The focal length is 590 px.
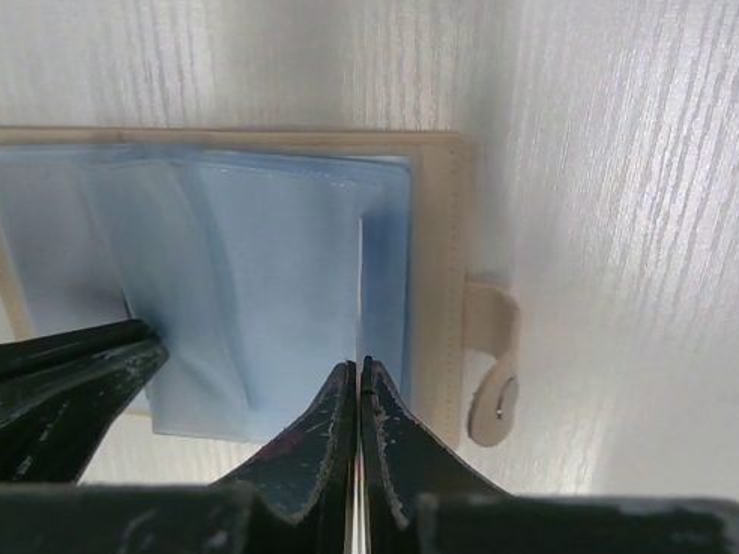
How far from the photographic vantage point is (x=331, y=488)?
0.074m

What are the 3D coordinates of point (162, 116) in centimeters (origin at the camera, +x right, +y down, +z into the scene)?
(-5.9, -4.6, 16.8)

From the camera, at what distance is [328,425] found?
0.321 ft

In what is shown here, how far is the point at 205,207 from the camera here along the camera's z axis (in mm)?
170

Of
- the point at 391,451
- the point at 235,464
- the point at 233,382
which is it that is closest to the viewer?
the point at 391,451

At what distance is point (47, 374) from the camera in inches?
6.12

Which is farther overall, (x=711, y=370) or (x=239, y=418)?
(x=239, y=418)

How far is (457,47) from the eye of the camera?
0.463 ft

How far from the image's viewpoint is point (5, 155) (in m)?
0.187

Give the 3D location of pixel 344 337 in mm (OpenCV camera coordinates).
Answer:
(-7, 18, 176)

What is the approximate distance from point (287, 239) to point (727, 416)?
0.435 feet

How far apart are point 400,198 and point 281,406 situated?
0.082 meters

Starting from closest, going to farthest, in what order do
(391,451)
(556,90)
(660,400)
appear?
1. (391,451)
2. (556,90)
3. (660,400)

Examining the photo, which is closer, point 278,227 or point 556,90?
point 556,90

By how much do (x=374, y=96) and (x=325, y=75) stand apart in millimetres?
14

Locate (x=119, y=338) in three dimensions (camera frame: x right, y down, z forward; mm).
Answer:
(-76, 19, 178)

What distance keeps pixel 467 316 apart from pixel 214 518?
138mm

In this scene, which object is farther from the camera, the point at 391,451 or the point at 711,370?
the point at 711,370

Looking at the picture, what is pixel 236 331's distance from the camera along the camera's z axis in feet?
0.604

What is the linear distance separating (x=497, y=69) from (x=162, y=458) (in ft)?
0.606

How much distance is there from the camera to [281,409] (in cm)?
19.4

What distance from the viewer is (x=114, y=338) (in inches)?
6.97
